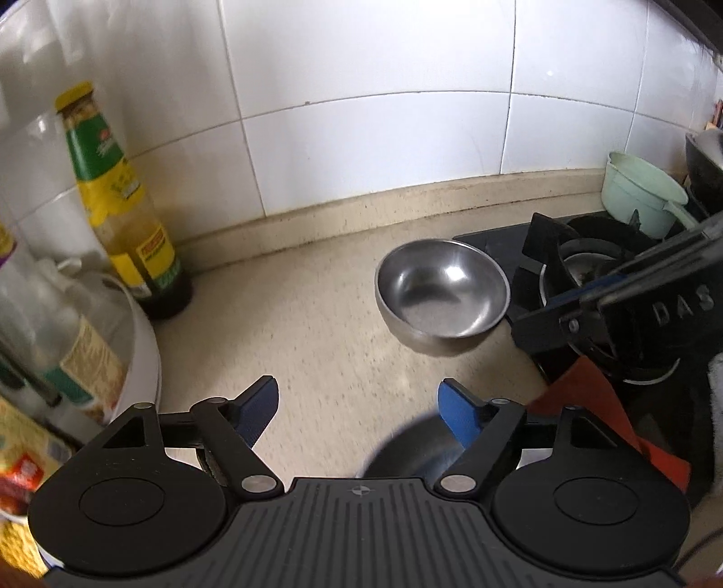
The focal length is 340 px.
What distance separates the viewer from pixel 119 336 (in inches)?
9.49

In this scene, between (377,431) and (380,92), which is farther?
(380,92)

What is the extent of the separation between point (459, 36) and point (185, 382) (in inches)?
18.10

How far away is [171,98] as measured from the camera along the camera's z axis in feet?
0.81

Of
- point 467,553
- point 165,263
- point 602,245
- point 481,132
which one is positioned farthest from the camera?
point 481,132

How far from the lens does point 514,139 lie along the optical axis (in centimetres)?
39.4

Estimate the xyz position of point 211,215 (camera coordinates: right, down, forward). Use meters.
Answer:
(-0.175, -0.102, 0.353)

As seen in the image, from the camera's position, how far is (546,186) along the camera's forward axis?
1.484 ft

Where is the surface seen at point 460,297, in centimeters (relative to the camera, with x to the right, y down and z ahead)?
(8.6, -0.6, 29.3)

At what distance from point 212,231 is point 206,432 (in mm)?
343

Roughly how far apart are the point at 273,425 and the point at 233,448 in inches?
7.71

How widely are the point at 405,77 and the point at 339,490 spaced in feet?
1.24

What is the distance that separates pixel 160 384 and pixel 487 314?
301 mm

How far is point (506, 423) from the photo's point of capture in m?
0.09

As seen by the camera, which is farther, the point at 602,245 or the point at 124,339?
the point at 602,245

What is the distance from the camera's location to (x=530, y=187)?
17.54 inches

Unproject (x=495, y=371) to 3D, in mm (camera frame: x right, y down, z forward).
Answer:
(113, 57, 273)

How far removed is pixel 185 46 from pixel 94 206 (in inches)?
6.70

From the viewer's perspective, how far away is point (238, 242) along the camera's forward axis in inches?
14.77

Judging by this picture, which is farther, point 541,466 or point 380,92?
point 380,92

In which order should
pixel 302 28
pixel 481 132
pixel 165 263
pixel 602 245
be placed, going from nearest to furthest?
pixel 302 28 → pixel 165 263 → pixel 602 245 → pixel 481 132

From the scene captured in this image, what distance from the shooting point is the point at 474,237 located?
1.284 ft

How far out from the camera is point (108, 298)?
0.28 meters
